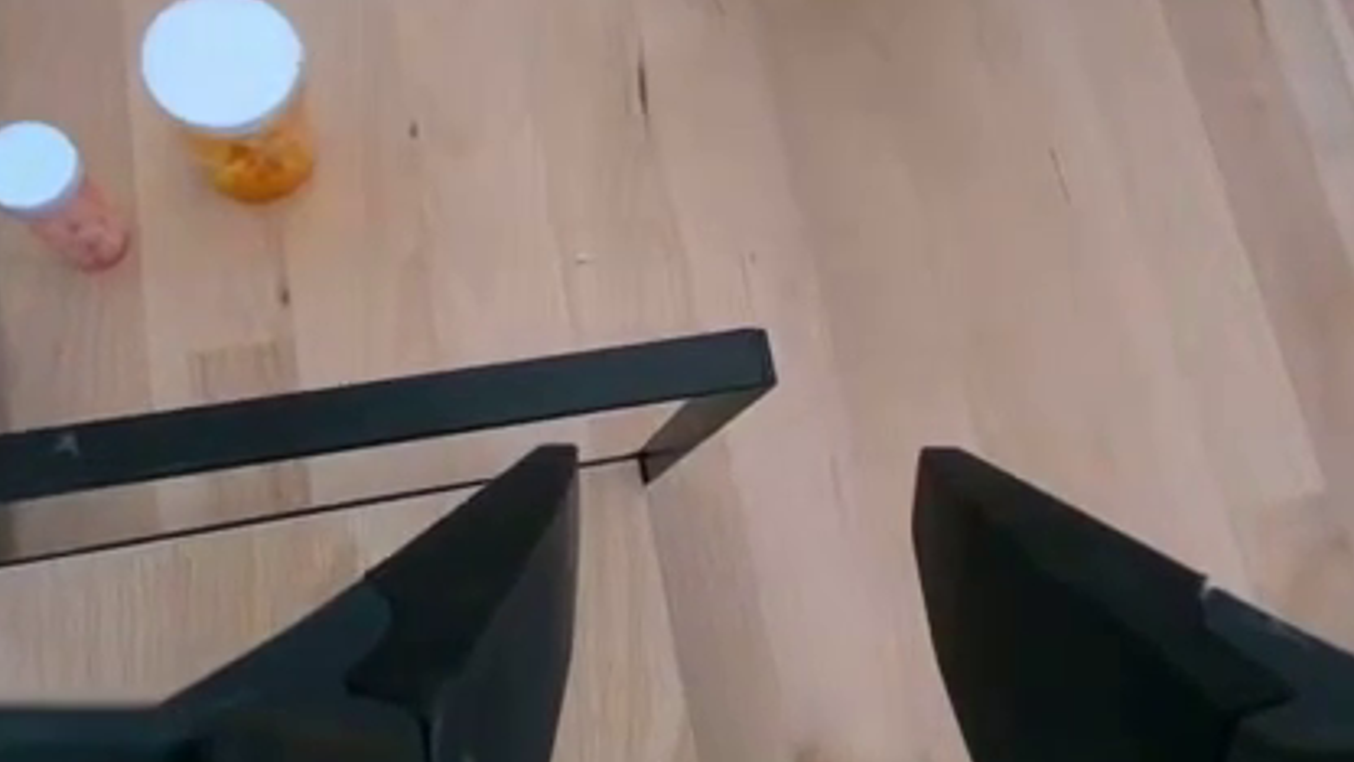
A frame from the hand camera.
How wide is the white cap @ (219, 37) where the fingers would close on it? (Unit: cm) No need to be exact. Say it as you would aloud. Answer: five centimetres
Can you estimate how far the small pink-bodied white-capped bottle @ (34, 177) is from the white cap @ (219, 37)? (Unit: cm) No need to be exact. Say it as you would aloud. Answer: seven centimetres
